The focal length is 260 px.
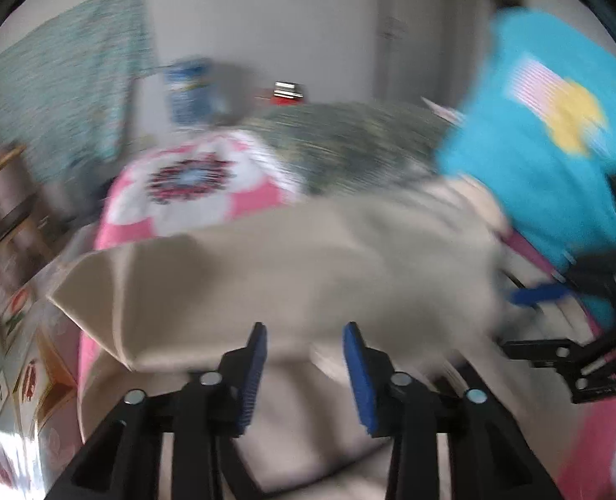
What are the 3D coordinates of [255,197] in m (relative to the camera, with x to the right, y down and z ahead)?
(-0.060, -0.061, 0.294)

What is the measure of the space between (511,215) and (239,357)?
372 mm

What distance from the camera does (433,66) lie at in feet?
5.350

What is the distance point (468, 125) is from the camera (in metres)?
0.289

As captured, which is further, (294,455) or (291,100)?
(291,100)

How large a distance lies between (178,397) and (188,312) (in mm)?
111

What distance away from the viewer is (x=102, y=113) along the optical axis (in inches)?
38.10

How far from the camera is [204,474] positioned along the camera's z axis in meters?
0.035

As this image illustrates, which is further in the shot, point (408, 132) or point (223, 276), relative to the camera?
point (408, 132)

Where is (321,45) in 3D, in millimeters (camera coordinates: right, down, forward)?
(95, -1327, 1295)

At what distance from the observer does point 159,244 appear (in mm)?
186

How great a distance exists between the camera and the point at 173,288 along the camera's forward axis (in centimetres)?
16.9

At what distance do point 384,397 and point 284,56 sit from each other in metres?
1.739

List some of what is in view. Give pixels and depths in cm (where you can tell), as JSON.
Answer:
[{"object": "grey-green pillow", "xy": [365, 142], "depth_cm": 32.7}, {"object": "teal garment", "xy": [533, 154]}, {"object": "wooden chair", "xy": [13, 223]}, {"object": "water bottle", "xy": [188, 91]}, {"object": "large beige garment", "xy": [302, 272], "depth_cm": 19.3}, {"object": "pink flower blanket", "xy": [192, 188], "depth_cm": 30.5}]

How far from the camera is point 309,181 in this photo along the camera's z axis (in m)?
0.290

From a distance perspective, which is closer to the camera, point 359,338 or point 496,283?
point 359,338

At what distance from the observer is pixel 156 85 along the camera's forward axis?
41.65 inches

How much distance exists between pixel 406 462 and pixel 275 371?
0.385ft
